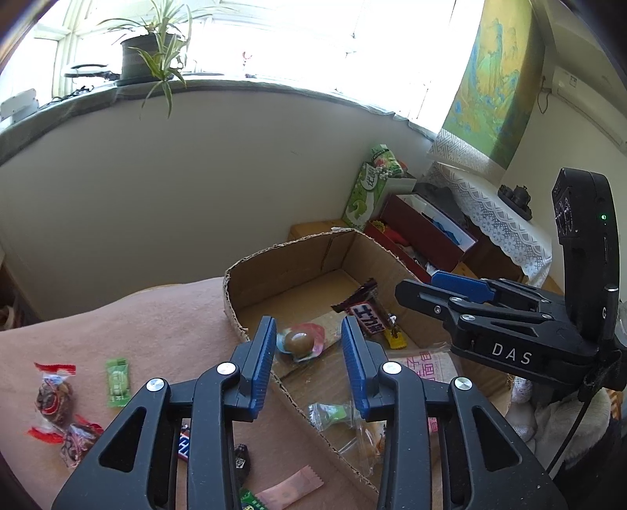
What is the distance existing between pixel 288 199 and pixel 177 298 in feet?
1.801

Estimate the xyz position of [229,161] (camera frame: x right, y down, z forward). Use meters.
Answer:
(-0.193, -0.243, 0.530)

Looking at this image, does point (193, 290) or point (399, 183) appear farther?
point (399, 183)

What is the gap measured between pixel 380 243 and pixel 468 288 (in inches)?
24.03

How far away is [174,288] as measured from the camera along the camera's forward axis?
23.4cm

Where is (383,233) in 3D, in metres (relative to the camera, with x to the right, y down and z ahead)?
(0.235, -0.087, 0.740)

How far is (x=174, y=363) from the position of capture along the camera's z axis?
172 millimetres

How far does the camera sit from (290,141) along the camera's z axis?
1.901ft

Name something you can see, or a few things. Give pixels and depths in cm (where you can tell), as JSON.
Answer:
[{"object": "open cardboard box", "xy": [275, 271], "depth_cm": 23.2}, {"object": "clear wrapped snack", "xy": [334, 416]}, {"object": "pink packet", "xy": [290, 487]}, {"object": "packed egg", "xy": [300, 342], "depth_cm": 18.7}, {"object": "yellow candy", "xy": [394, 341], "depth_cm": 23.3}, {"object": "green candy", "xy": [118, 383], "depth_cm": 13.6}]

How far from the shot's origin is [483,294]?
0.151 metres

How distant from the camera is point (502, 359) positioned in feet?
0.249

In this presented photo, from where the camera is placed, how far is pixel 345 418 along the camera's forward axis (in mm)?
162

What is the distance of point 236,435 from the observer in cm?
14.4

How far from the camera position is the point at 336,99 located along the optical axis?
0.547m

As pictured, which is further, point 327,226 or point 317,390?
point 327,226

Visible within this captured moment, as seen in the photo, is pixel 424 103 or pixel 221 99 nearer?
pixel 221 99

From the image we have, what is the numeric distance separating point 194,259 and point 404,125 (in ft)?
2.758

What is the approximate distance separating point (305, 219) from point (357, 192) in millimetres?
210
